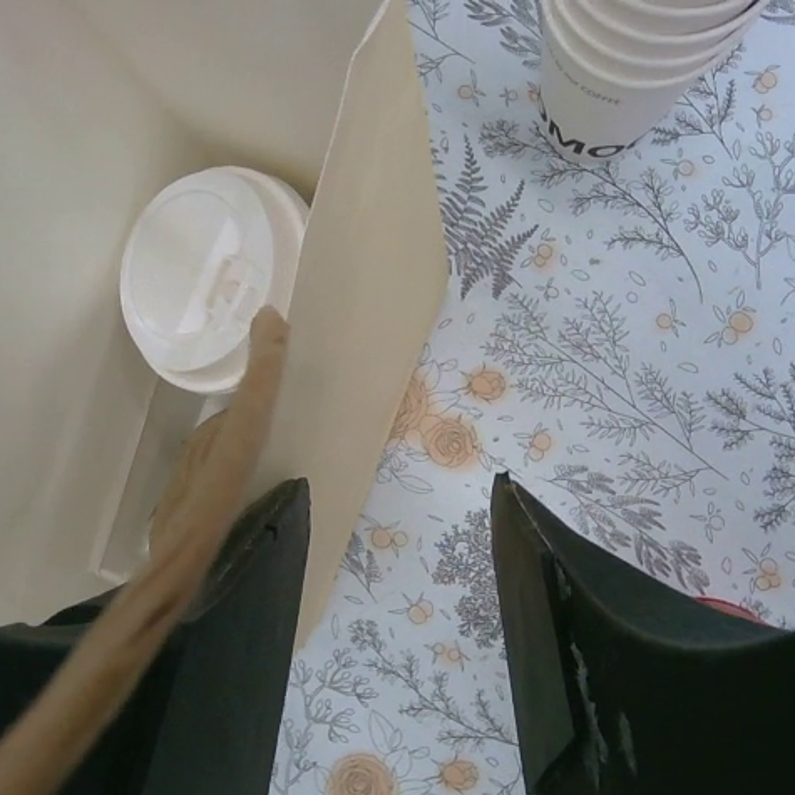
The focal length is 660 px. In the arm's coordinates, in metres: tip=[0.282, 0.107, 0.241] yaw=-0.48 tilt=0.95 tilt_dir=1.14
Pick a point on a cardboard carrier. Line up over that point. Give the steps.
Cardboard carrier: pixel (30, 121)
Spot straight below the gripper: (431, 472)
Offset right in the image ≈ -0.119 m
Offset up in the image ≈ 0.113 m
Image right, in the arm's axes = (cos(yaw), sin(yaw)) = (cos(-0.48), sin(-0.48)) = (0.887, -0.462)
Image up, in the arm's axes = (-sin(yaw), cos(yaw)) = (0.462, 0.887)
Move = offset right × image right + offset up × image up = -0.119 × (0.887, -0.462) + 0.113 × (0.462, 0.887) = (-0.053, 0.155) m
New position = tip + move = (0.282, 0.107) + (-0.053, 0.155) = (0.229, 0.262) m
Length of the move = √((-0.053)² + 0.155²) = 0.164 m
Lined up before the move (within 0.02 m)? 0.164 ≥ 0.02, so no
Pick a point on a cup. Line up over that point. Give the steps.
Cup: pixel (596, 112)
Spot straight below the gripper: (431, 472)
Offset right in the image ≈ 0.081 m
Offset up in the image ≈ 0.172 m
Image right, in the arm's axes = (cos(yaw), sin(yaw)) = (cos(-0.48), sin(-0.48)) = (0.887, -0.462)
Image up, in the arm's axes = (-sin(yaw), cos(yaw)) = (0.462, 0.887)
Move = offset right × image right + offset up × image up = 0.081 × (0.887, -0.462) + 0.172 × (0.462, 0.887) = (0.151, 0.115) m
New position = tip + move = (0.282, 0.107) + (0.151, 0.115) = (0.433, 0.222) m
Length of the move = √(0.151² + 0.115²) = 0.190 m
Lined up before the move (within 0.02 m)? 0.190 ≥ 0.02, so no
